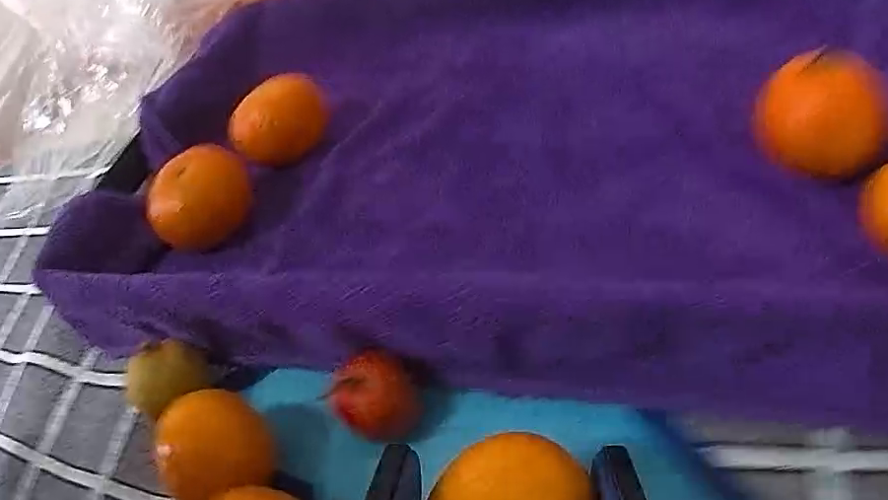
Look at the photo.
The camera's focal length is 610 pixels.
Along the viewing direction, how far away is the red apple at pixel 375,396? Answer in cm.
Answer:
I'd estimate 14.7cm.
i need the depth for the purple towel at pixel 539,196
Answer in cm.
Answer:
I'd say 19.3cm.
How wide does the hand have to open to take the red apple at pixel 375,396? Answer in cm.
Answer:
Something like 2.4cm.
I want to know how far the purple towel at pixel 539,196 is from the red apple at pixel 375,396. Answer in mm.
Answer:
That's roughly 85mm.
